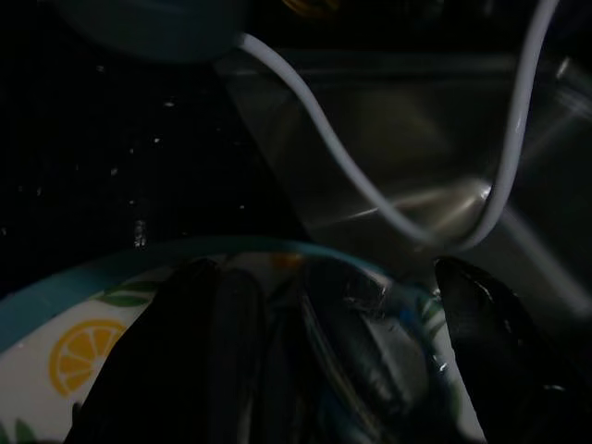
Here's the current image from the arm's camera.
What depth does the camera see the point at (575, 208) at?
About 519 mm.
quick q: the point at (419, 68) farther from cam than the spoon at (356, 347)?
Yes.
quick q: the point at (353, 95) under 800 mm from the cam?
Yes.
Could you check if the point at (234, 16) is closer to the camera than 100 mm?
No.
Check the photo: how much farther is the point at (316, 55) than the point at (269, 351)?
About 183 mm.
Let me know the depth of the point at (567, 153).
About 504 mm.
